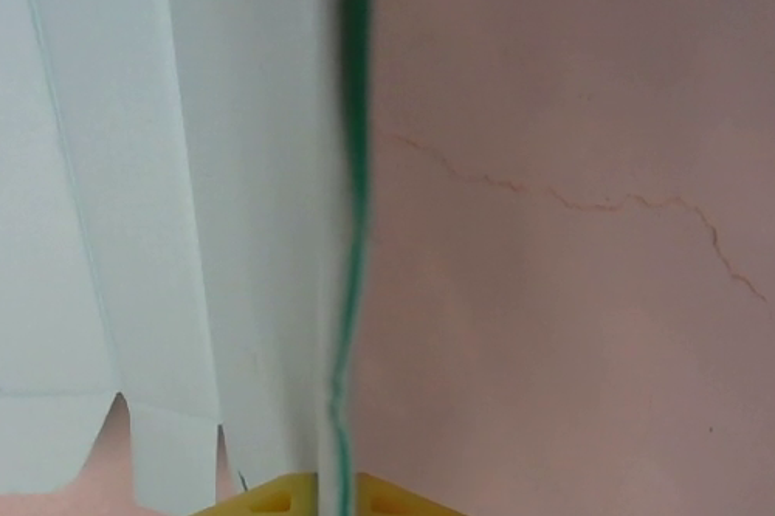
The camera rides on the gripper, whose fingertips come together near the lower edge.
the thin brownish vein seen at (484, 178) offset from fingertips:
Right by 5.9cm; up by 0.3cm; forward by 15.9cm.
